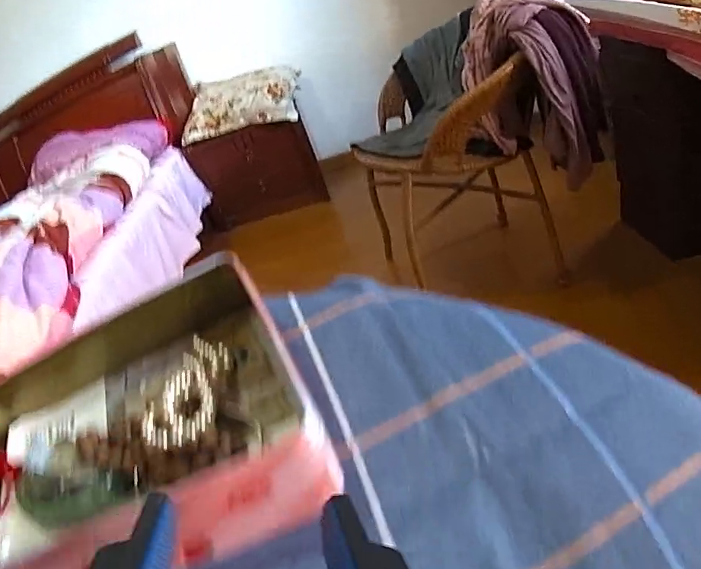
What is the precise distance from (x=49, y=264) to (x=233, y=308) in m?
0.749

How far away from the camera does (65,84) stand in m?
1.844

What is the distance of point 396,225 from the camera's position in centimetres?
168.9

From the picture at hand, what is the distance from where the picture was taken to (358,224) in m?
1.835

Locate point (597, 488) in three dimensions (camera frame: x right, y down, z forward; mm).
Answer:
(97, 68, 146)

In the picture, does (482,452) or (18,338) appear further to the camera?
(18,338)

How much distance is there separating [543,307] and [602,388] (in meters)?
1.063

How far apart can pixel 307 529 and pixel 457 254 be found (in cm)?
136.3

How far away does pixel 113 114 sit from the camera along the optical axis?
74.70 inches

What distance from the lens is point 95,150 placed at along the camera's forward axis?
1666 millimetres

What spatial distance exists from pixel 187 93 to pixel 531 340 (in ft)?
6.817

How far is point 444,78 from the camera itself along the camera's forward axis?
1.234m

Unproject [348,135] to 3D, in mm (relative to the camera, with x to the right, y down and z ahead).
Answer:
(22, -775, 2349)

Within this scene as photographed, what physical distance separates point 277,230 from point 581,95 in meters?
1.399

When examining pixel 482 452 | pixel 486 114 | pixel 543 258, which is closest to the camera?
pixel 482 452

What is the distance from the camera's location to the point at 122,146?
1617mm

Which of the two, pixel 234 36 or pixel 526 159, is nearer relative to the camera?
pixel 526 159

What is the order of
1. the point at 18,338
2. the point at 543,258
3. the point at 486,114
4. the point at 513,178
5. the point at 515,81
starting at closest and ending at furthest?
the point at 18,338, the point at 515,81, the point at 486,114, the point at 543,258, the point at 513,178

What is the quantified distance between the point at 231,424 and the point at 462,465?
0.101 metres

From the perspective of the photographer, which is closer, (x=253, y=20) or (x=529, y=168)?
(x=529, y=168)

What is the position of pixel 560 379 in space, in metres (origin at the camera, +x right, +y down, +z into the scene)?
(0.096, 0.037, 0.193)

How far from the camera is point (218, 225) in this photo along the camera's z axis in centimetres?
209.4

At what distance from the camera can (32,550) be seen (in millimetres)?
127
